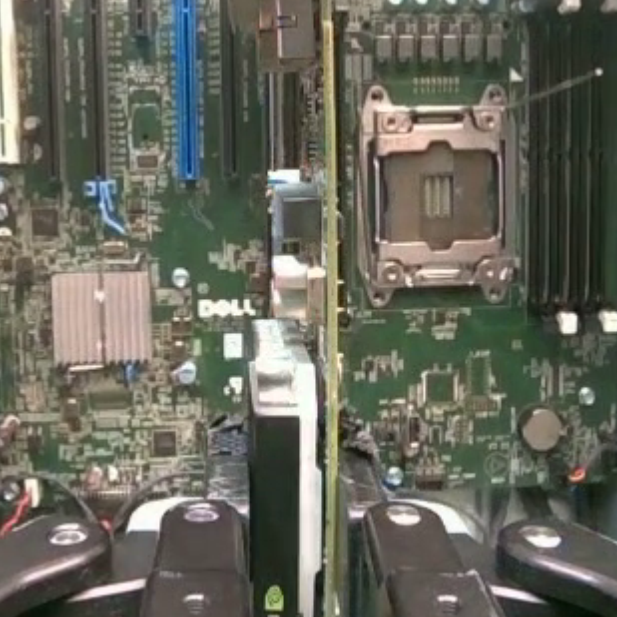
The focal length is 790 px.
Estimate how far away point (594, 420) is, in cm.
38.2
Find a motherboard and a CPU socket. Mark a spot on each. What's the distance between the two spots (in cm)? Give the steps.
Motherboard: at (146, 202), depth ≈ 36.4 cm
CPU socket: at (436, 184), depth ≈ 36.8 cm
Difference across the image ≈ 13.5 cm
Depth difference = 36.8 - 36.4 = 0.4 cm
Distance = √(difference across the image² + depth difference²) = √(13.5² + 0.4²) = 13.5 cm
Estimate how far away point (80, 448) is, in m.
0.370
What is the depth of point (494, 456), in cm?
38.1
